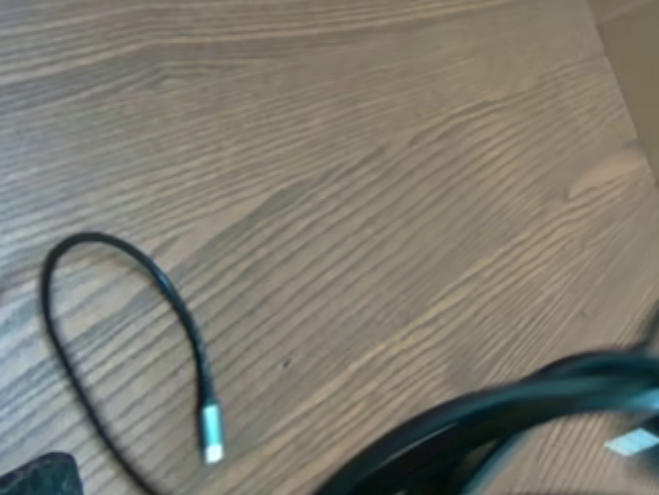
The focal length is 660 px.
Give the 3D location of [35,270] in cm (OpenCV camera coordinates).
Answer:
(-13.3, 1.1, 32.0)

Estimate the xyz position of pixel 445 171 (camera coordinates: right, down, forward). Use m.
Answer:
(0.097, -0.063, 0.542)

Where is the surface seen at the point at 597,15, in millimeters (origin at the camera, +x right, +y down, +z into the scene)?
(351, -305, 833)

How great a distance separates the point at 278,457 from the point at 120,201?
0.537ft

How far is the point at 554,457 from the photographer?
1.808 ft

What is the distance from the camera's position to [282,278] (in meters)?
0.41

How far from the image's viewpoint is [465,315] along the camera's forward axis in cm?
51.5

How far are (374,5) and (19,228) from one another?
12.98 inches

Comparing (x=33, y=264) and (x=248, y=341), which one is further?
(x=248, y=341)

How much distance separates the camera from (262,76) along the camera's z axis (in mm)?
436

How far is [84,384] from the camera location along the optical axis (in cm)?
32.1

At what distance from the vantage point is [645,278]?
2.495 feet

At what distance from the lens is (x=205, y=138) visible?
0.40 metres

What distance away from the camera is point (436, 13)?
58.7cm

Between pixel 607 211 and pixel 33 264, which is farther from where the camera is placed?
pixel 607 211

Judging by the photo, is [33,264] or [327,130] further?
[327,130]

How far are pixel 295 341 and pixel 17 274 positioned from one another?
0.509 feet

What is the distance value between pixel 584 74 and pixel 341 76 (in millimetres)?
423

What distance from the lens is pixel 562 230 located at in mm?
649

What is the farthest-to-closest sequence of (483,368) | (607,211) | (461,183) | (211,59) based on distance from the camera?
(607,211) → (461,183) → (483,368) → (211,59)

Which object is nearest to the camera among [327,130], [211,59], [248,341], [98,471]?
[98,471]

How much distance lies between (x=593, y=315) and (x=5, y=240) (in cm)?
53.9

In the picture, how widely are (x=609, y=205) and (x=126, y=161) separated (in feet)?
1.87
